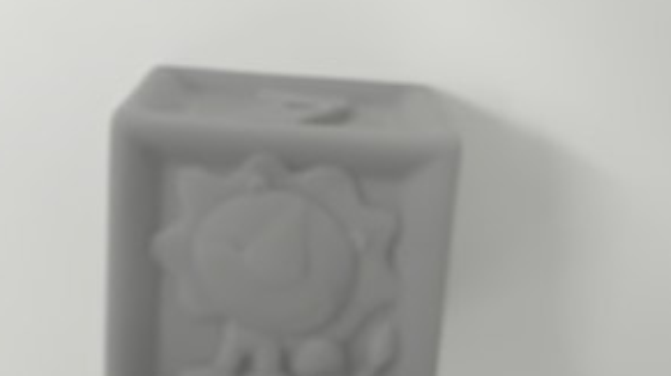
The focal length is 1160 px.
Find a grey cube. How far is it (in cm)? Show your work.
Pixel: (282, 206)
Edges: (111, 246), (445, 266)
Span in the image = sqrt((445 - 111)**2 + (266 - 246)**2) = 335 px
Physical span ~ 5.3 cm
Depth = focal length * physical span / span in the image = 1160 * 5.3 / 335 = 18.4 cm
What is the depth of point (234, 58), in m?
0.23
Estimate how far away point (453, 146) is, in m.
0.18
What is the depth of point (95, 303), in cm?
24.0
